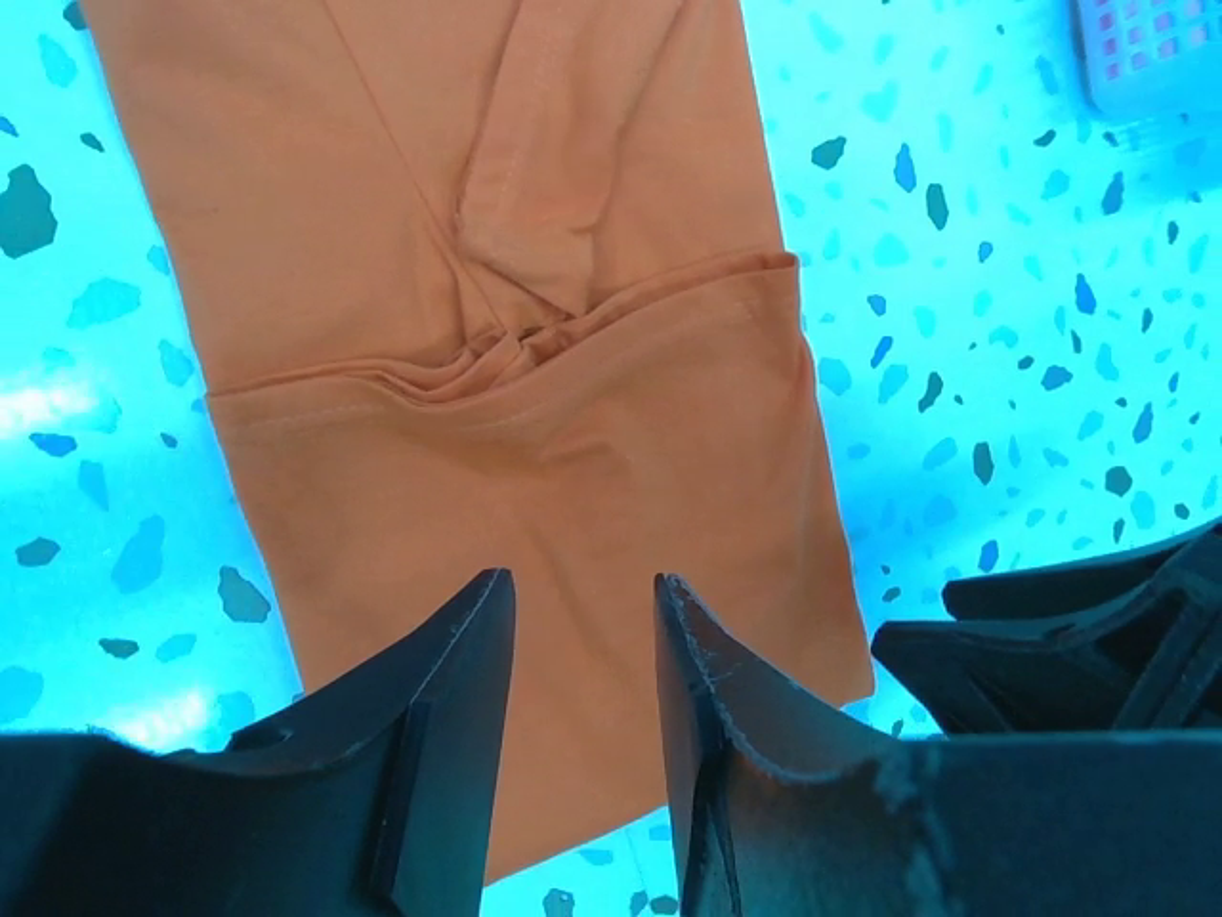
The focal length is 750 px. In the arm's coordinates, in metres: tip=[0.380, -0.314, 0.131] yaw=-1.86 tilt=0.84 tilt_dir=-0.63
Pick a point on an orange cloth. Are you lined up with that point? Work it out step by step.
Orange cloth: at (489, 277)
Spot straight below the gripper: (474, 516)
Gap right in the image ≈ 0.003 m
Gap up in the image ≈ 0.079 m
Image right, in the arm's axes = (cos(yaw), sin(yaw)) = (cos(-1.86), sin(-1.86)) = (-0.285, -0.958)
Image up, in the arm's axes = (-sin(yaw), cos(yaw)) = (0.958, -0.285)
Move = gap right * image right + gap up * image up = 0.003 * (-0.285, -0.958) + 0.079 * (0.958, -0.285) = (0.075, -0.025) m
Target = tip + move = (0.380, -0.314) + (0.075, -0.025) = (0.455, -0.339) m
Distance to move = sqrt(0.075^2 + (-0.025)^2) = 0.079 m
Lined up (within 0.02 m)? 0.079 >= 0.02, so no
